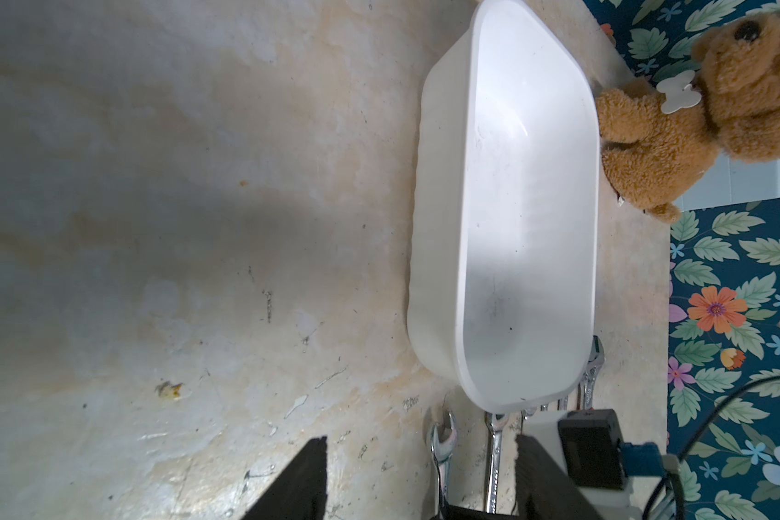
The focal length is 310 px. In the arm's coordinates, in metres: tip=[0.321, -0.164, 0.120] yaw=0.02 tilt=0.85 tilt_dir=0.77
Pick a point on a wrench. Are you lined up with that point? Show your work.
Wrench: pixel (492, 474)
Spot straight below the gripper: (313, 380)
Gap right in the picture: about 0.156 m
Gap up in the picture: about -0.100 m
Picture right, in the arm's axes = (cos(yaw), sin(yaw)) = (cos(0.02), sin(0.02)) = (1.000, 0.020)
Picture up, in the arm's axes = (-sin(yaw), cos(yaw)) = (-0.020, 1.000)
Move = gap right * picture right + gap up * picture up = 0.156 * (1.000, 0.020) + (-0.100) * (-0.020, 1.000) = (0.158, -0.097) m
New position = tip + move = (0.321, -0.164) + (0.158, -0.097) = (0.479, -0.261) m
Length of the move = sqrt(0.158^2 + (-0.097)^2) = 0.185 m
Lined up (within 0.02 m)? 0.185 >= 0.02, so no
